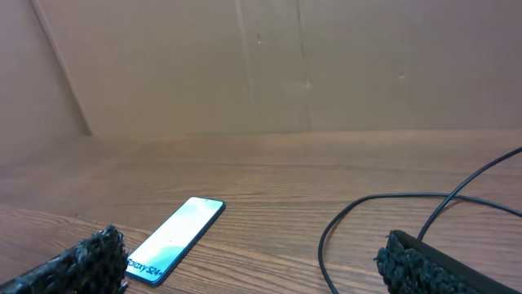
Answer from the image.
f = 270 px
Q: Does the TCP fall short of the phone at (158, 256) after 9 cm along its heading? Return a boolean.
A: true
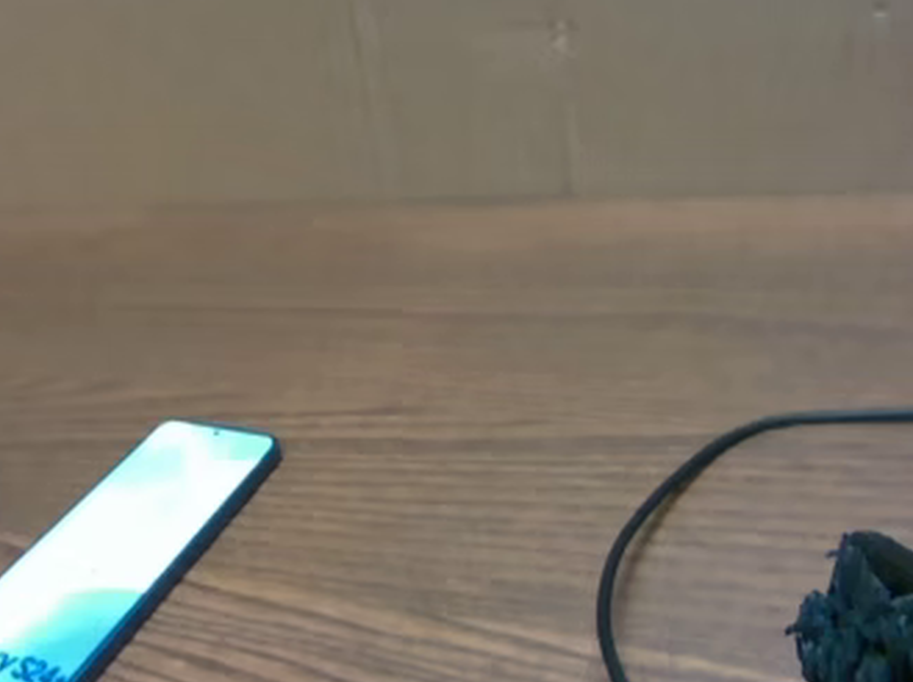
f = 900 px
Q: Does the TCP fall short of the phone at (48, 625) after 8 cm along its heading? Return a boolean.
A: true
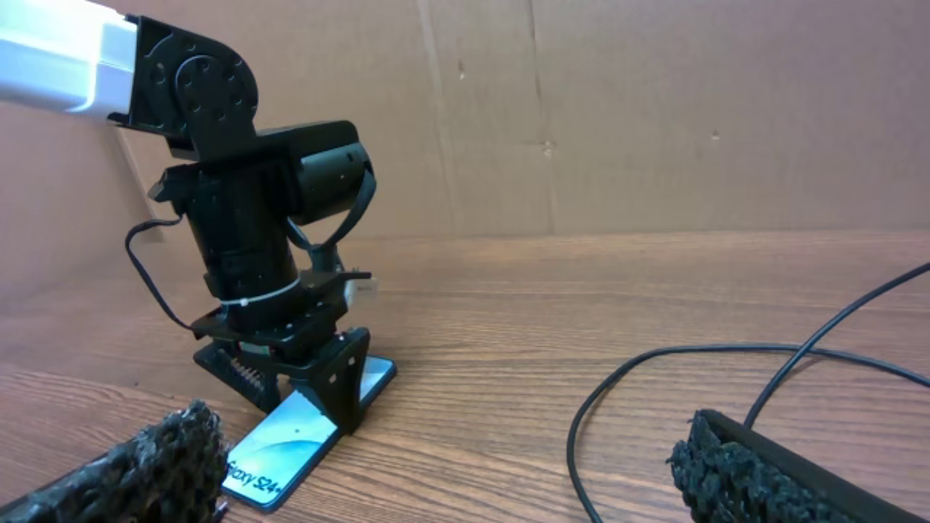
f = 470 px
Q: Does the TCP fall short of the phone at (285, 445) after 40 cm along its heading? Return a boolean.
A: false
